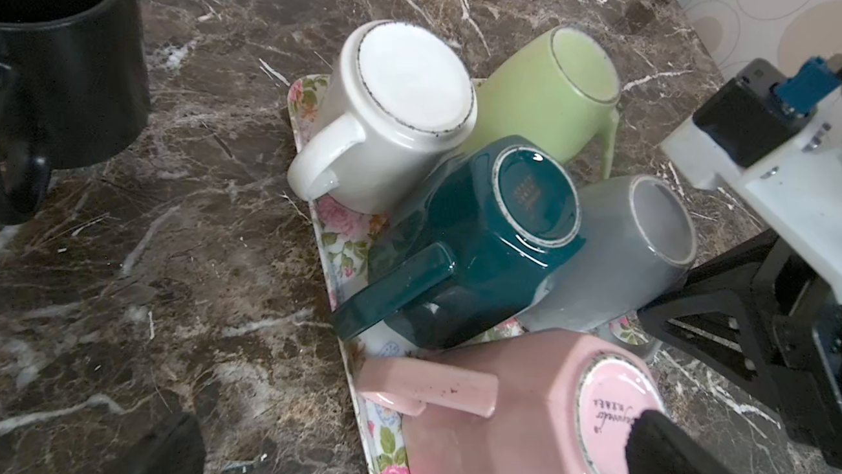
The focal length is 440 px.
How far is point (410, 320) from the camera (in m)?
0.235
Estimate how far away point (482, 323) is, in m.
0.221
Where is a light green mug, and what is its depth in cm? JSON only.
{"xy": [549, 98], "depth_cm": 26.1}
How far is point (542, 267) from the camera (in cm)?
18.2
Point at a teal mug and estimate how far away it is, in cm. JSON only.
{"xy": [480, 233], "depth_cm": 17.9}
